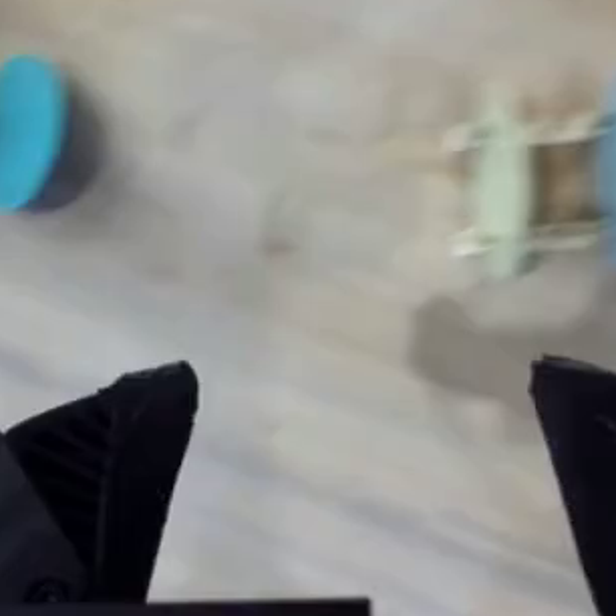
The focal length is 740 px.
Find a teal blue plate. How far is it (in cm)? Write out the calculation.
Position in the image: (17, 145)
Edges: (1, 209), (40, 59)
Apparent size = sqrt((40 - 1)^2 + (209 - 59)^2) = 155 px
True size ≈ 11.2 cm
Depth = focal length * true size / apparent size = 740 * 11.2 / 155 = 53.5 cm
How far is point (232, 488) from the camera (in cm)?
53.8
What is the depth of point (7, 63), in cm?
53.3
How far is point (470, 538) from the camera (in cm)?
50.5
